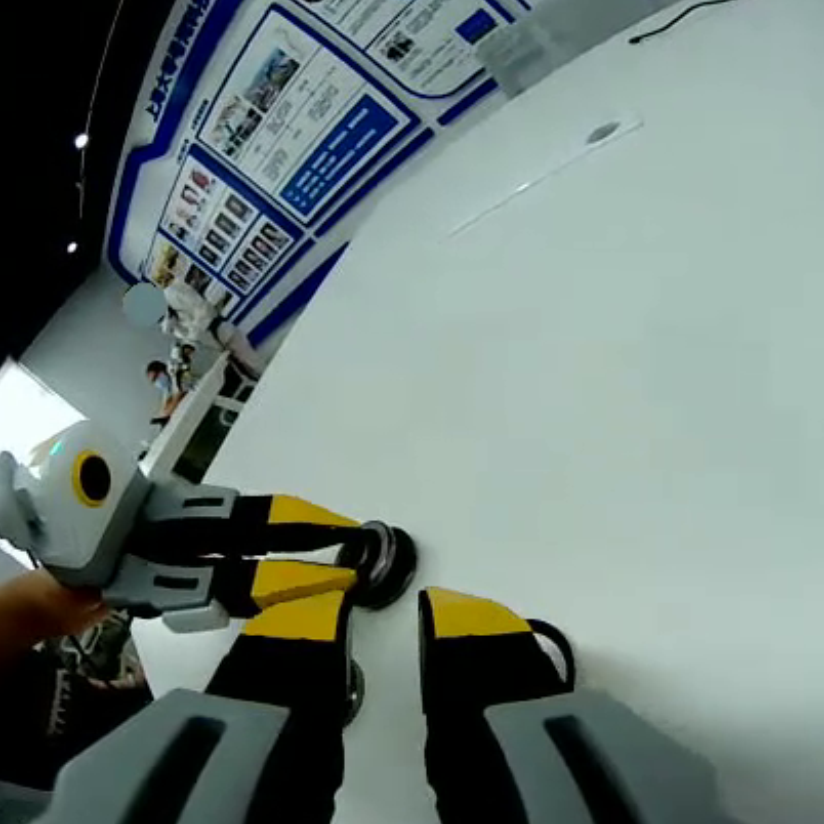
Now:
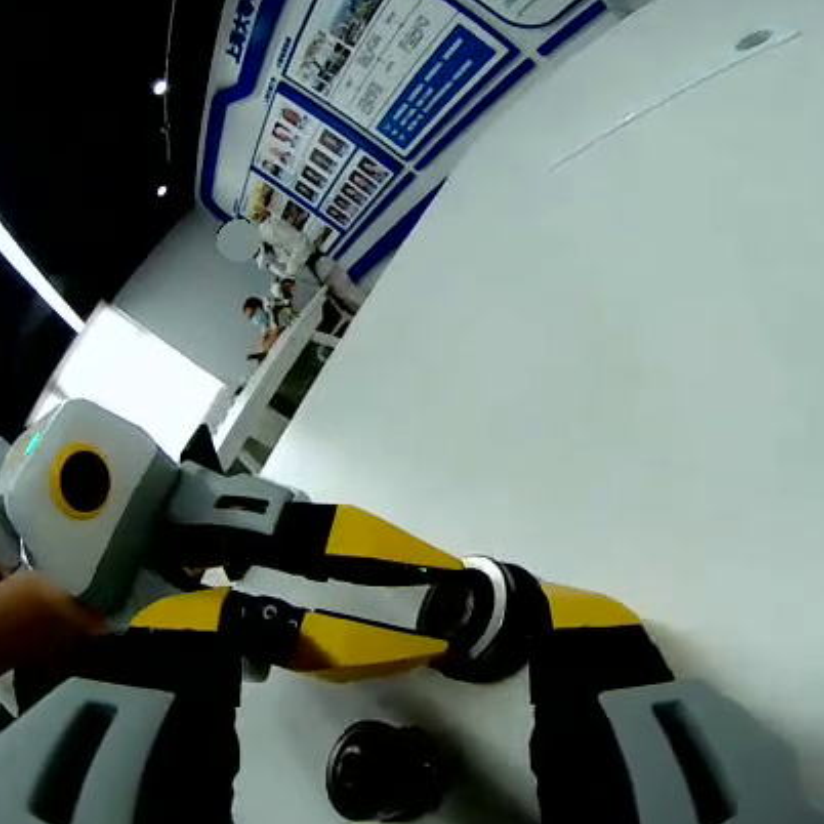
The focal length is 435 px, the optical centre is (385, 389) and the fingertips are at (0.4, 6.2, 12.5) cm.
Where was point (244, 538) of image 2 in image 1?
[208, 524]
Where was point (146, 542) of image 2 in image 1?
[130, 531]
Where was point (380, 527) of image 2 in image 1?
[304, 505]
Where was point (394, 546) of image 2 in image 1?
[314, 516]
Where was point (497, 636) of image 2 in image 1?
[388, 572]
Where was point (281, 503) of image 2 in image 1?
[233, 498]
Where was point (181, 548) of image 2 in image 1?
[154, 538]
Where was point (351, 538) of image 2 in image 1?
[284, 513]
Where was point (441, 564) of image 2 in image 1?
[346, 525]
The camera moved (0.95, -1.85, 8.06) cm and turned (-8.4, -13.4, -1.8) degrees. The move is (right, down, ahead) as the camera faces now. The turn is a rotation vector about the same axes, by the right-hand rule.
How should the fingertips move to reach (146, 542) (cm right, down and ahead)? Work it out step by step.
In image 1: (130, 531)
Lens distortion: too large to triangulate
Depth by eye ≈ 15.1 cm
Right of the camera ≈ -9.8 cm
Down from the camera ≈ 6.3 cm
Offset = (right, down, depth) - fingertips = (-9.8, 6.3, 15.1) - (0.4, 6.2, 12.5) = (-10.2, 0.1, 2.6) cm
Would the fingertips close on that exact spot? no
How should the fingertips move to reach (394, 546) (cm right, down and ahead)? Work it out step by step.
In image 1: (314, 516)
Lens distortion: small
Without the rotation = (314, 516) rotated by (8.4, 13.4, 1.8) degrees = (414, 447)
Shift in y = 447 - 546 = -99 px
Pixels from centre = 447 - 389 = 58 px
Depth = (focal length * move down - pixels from centre * move ahead) / shift = (435 * (-1.85) - 58 * 8.06) / (-99) = (-804.75 - 467.48) / (-99) = -1272.23 / (-99) = 12.9 cm
Right of the camera ≈ 0.3 cm
Down from the camera ≈ 4.8 cm
Offset = (right, down, depth) - fingertips = (0.3, 4.8, 12.9) - (0.4, 6.2, 12.5) = (-0.1, -1.4, 0.4) cm
Would the fingertips close on that exact spot? maybe
